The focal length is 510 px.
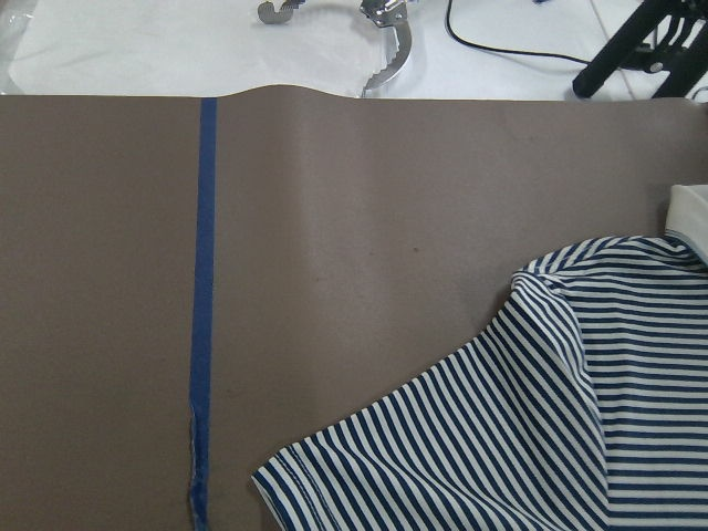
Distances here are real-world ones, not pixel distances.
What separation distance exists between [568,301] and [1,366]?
300mm

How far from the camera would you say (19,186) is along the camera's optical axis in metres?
0.29

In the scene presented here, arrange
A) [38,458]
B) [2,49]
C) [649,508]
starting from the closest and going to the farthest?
[38,458]
[649,508]
[2,49]

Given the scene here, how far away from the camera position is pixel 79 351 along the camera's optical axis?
0.26 m

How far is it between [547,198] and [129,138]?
264 millimetres

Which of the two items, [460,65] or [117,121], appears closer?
[117,121]

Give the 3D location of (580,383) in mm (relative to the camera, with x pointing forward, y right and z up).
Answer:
(263, 115, -59)

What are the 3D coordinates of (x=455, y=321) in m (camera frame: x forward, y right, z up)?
(0.287, 0.056, -0.029)

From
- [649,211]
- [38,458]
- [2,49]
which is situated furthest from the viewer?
[2,49]

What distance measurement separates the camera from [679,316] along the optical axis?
0.30 meters

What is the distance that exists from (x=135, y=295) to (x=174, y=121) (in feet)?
0.39

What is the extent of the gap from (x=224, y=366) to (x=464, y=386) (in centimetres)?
12.5

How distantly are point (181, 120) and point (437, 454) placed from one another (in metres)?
0.25

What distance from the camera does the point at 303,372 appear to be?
0.26 metres

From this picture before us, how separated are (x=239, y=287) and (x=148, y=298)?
4.7 centimetres

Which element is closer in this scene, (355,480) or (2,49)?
(355,480)

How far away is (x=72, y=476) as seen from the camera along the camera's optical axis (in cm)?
23.2

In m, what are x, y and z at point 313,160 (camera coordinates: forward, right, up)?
(0.322, -0.026, 0.067)

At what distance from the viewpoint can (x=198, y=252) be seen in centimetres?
28.7

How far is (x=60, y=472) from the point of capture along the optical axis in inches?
9.14

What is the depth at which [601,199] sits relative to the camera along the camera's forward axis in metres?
0.34

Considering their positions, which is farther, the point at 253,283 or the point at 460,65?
the point at 460,65

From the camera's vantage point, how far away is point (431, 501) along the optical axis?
23.8 centimetres
